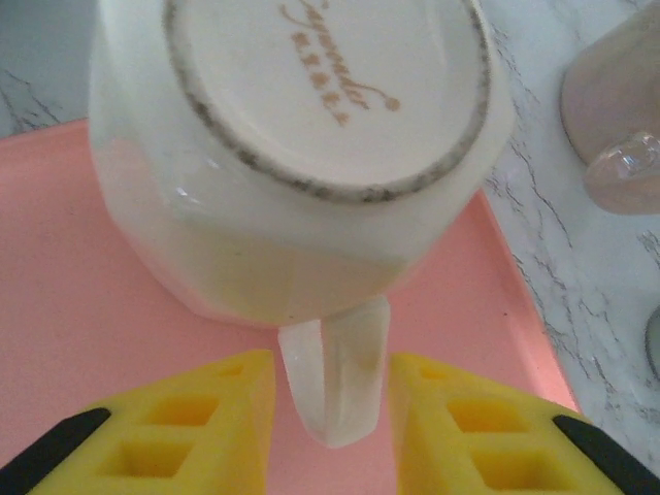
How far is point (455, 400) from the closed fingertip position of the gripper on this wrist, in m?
0.03

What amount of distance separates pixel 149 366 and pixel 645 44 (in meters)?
0.24

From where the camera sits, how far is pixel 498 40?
216mm

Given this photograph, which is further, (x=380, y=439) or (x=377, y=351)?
(x=380, y=439)

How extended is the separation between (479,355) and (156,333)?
0.13 meters

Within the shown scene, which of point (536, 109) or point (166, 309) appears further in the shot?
point (536, 109)

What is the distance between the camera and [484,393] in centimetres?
7.1

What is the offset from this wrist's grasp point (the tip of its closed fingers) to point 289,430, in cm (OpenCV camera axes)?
(-1.6, 4.0, 5.5)

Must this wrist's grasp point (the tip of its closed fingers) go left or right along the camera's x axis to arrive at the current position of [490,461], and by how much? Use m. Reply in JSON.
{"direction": "right", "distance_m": 0.022}

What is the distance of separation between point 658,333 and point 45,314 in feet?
0.90

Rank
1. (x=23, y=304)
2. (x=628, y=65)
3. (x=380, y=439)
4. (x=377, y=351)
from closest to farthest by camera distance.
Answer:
(x=377, y=351), (x=23, y=304), (x=380, y=439), (x=628, y=65)

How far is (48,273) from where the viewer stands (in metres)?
0.14

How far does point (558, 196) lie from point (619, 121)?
4.3 centimetres

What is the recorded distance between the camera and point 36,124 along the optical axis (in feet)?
0.48

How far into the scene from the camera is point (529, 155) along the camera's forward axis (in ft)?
0.68

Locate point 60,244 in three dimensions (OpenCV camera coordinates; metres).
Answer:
(-0.094, 0.000, 0.139)

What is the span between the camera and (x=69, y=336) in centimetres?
13.6

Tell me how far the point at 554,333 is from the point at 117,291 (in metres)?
0.19

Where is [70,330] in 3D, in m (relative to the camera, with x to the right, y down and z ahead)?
(-0.088, 0.029, 0.136)

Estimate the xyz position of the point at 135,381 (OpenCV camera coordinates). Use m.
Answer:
(-0.067, 0.047, 0.139)

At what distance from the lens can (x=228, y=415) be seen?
64 millimetres

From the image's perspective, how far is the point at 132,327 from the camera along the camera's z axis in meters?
0.14

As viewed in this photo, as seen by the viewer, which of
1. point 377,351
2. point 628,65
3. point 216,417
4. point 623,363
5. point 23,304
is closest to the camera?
point 216,417

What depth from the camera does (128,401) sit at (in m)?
0.07

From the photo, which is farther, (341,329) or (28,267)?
(28,267)

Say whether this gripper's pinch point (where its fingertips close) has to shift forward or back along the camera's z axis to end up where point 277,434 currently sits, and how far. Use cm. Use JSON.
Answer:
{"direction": "forward", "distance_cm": 5.4}

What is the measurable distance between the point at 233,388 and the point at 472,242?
142 millimetres
